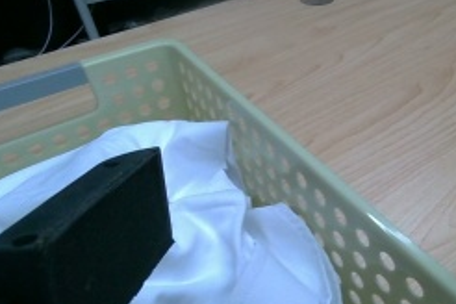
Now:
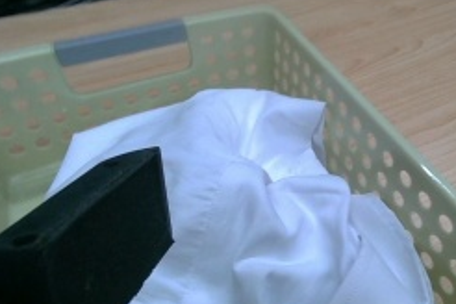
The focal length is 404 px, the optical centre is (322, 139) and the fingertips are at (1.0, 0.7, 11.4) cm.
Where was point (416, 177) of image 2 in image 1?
[310, 178]
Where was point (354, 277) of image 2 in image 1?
[246, 283]
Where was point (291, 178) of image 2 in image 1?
[188, 198]
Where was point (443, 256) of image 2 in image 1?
[347, 250]
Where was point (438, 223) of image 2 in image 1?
[335, 218]
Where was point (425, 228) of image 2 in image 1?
[328, 227]
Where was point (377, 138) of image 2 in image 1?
[275, 148]
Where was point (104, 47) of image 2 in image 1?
out of view
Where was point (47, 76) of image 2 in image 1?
out of view
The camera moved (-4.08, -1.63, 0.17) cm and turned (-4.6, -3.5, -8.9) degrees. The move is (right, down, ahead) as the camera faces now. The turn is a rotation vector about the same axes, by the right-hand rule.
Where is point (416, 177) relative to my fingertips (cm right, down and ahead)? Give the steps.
Same point in image 1: (310, 178)
Lens distortion: small
With the camera's turn undone = (310, 178) rotated by (4.6, 3.5, 8.9) degrees = (331, 145)
Disparity in x = 331 - 416 = -85 px
Pixels from centre = 331 - 322 = 9 px
Depth = (focal length × move right - pixels from centre × move ahead) / disparity = (404 × (-4.08) - 9 × 0.17) / (-85) = (-1648.32 - 1.53) / (-85) = -1649.85 / (-85) = 19.4 cm
Right of the camera = (x - centre x) × depth / focal length = (416 - 322) × 19.4 / 404 = 4.5 cm
Down from the camera = (y - centre y) × depth / focal length = (177 - 139) × 19.4 / 404 = 1.8 cm
From the fingertips = (right, down, depth) - fingertips = (4.5, 1.8, 19.4) - (1.0, 0.7, 11.4) = (3.5, 1.1, 8.0) cm
Would the fingertips close on that exact spot? no
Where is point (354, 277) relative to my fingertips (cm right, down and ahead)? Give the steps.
Same point in image 1: (246, 283)
Lens distortion: small
With the camera's turn undone = (246, 283) rotated by (4.6, 3.5, 8.9) degrees = (255, 235)
Disparity in x = 255 - 354 = -99 px
Pixels from centre = 255 - 322 = -67 px
Depth = (focal length × move right - pixels from centre × move ahead) / disparity = (404 × (-4.08) - (-67) × 0.17) / (-99) = (-1648.32 - (-11.39)) / (-99) = -1636.93 / (-99) = 16.5 cm
Right of the camera = (x - centre x) × depth / focal length = (354 - 322) × 16.5 / 404 = 1.3 cm
Down from the camera = (y - centre y) × depth / focal length = (277 - 139) × 16.5 / 404 = 5.6 cm
From the fingertips = (right, down, depth) - fingertips = (1.3, 5.6, 16.5) - (1.0, 0.7, 11.4) = (0.3, 4.9, 5.1) cm
Would the fingertips close on that exact spot? no
